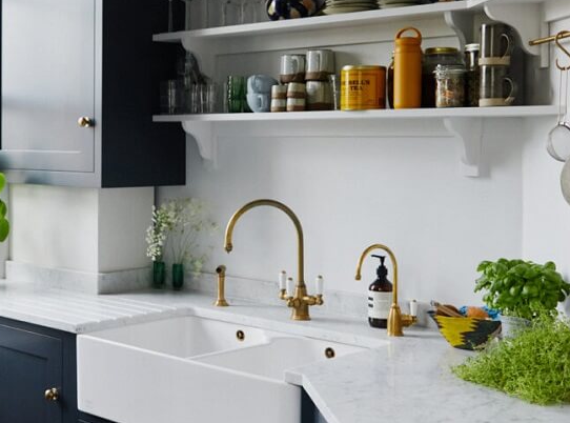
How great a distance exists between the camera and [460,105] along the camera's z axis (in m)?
2.55

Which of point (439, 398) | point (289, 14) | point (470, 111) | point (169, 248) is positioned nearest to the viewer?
point (439, 398)

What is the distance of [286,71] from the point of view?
2.96 m

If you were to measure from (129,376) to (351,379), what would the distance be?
2.36 feet

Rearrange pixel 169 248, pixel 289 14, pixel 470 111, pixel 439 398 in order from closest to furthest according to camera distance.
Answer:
pixel 439 398
pixel 470 111
pixel 289 14
pixel 169 248

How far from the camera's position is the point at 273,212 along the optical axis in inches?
127

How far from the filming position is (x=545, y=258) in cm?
254

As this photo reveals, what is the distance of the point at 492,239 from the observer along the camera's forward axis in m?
2.72

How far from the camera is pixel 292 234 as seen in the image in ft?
10.4

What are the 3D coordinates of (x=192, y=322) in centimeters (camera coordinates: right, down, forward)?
(-30, 36, 310)

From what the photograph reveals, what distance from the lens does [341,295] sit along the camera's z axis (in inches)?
119

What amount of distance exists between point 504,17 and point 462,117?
0.27 meters

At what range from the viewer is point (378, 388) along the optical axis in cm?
207

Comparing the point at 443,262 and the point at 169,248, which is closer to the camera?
the point at 443,262

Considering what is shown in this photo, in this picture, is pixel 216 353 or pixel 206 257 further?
pixel 206 257

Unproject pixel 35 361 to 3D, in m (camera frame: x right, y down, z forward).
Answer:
(-0.77, 0.46, 2.94)

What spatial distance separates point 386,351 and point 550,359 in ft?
1.75

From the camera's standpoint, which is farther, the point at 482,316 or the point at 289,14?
the point at 289,14

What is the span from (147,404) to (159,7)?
1.45 meters

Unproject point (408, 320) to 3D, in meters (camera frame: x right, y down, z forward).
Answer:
(0.34, 0.31, 2.76)

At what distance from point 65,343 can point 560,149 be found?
1.48 m

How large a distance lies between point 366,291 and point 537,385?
41.0 inches

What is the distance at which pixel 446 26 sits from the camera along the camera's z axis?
9.00 ft
